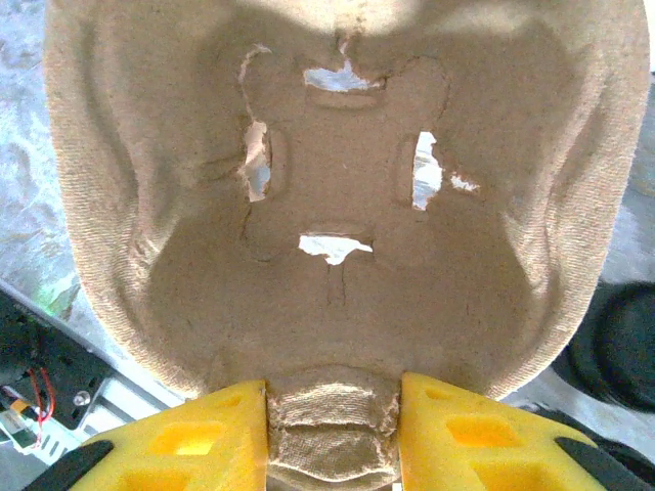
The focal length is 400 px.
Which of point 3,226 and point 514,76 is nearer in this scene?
point 514,76

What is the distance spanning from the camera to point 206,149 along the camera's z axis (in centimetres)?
9.1

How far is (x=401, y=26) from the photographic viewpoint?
0.084 m

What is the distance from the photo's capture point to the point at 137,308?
0.082 m

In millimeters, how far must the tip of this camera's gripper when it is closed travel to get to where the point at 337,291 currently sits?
26

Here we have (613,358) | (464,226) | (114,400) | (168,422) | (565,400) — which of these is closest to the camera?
(168,422)

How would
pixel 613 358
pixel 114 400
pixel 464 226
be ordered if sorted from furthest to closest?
pixel 114 400 > pixel 613 358 > pixel 464 226

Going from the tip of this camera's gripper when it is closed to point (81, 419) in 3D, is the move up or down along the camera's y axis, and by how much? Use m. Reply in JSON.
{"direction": "down", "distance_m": 0.132}

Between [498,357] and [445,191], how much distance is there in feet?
0.135

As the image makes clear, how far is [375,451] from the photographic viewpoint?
0.277 ft

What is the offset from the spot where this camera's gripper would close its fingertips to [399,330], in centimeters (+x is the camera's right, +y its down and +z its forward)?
(1.6, -1.5, 0.2)

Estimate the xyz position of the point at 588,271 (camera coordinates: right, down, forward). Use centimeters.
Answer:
(5.1, 0.5, 7.7)

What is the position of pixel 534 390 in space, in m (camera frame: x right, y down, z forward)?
(0.170, 0.119, 0.327)

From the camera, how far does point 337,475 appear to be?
85 millimetres

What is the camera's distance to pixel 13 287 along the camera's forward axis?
40.0cm

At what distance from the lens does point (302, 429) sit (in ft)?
0.279

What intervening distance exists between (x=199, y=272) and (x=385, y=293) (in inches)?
1.85

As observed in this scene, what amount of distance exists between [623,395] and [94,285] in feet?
1.041

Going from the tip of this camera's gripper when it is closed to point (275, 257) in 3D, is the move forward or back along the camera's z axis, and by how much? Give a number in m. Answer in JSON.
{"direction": "forward", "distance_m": 0.019}

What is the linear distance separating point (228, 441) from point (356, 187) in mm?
72

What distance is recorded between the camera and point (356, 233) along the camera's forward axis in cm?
11.5

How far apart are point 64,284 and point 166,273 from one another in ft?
1.248

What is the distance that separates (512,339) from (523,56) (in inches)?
2.24

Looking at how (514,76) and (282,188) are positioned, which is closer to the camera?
(514,76)

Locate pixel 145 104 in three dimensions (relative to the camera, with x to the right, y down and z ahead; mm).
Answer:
(-35, -27, 77)

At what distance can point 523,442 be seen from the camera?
0.063 meters

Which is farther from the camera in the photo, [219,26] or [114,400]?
[114,400]
